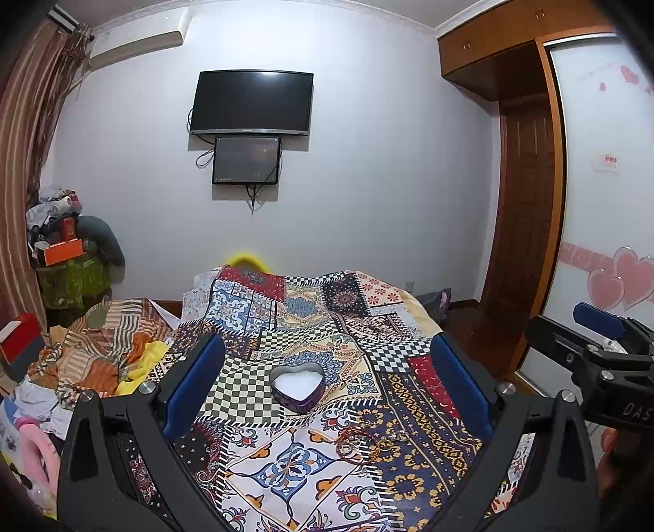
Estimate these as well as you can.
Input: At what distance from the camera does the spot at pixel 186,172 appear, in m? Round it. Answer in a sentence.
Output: The spot at pixel 186,172 is at a depth of 1.3 m.
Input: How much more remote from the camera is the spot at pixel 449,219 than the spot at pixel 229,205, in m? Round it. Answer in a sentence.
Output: Behind the spot at pixel 229,205, at a greater camera distance, sits the spot at pixel 449,219, by 0.4 m.
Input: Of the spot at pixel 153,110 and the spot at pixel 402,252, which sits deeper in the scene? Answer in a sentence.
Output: Depth comparison of the spot at pixel 153,110 and the spot at pixel 402,252: the farther is the spot at pixel 402,252.
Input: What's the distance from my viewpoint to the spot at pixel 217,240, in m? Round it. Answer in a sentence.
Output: The spot at pixel 217,240 has a depth from the camera of 1.5 m.
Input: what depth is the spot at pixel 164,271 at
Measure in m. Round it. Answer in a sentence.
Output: The camera sees the spot at pixel 164,271 at a depth of 1.4 m.
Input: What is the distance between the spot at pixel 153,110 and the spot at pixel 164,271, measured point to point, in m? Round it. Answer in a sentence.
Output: The straight-line distance between the spot at pixel 153,110 and the spot at pixel 164,271 is 1.1 m.
